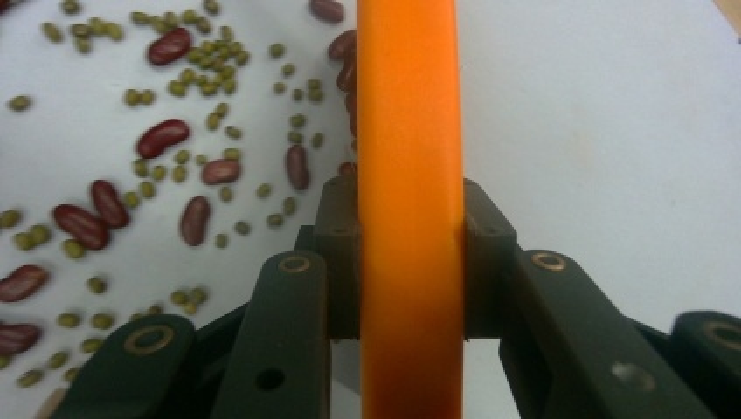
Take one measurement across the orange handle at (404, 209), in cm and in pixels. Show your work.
Real size ≈ 1.9 cm
Edge pixels: (359, 210), (464, 208)
Size in the image = √((464 − 359)² + (210 − 208)²) = 105 px
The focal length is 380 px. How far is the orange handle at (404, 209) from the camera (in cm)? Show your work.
Distance = focal length × real size / size in the image = 380 × 1.9 / 105 = 6.9 cm
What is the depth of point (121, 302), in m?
0.118
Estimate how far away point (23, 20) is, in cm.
11.5
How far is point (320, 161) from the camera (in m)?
0.141
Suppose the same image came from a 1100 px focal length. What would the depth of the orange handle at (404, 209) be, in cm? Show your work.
Distance = focal length × real size / size in the image = 1100 × 1.9 / 105 = 19.9 cm
